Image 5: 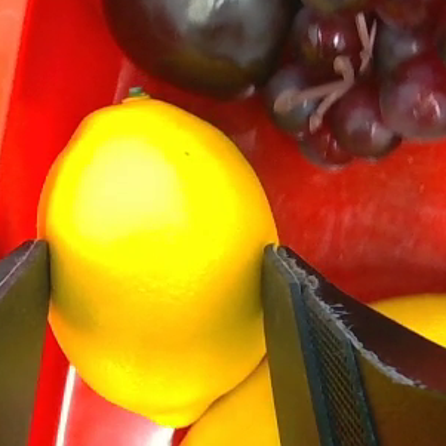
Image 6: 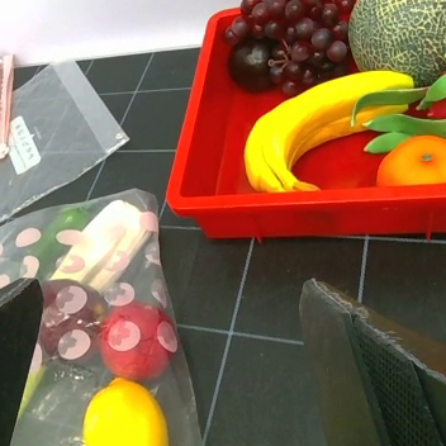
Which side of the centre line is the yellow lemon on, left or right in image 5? Left.
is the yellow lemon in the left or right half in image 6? Left.
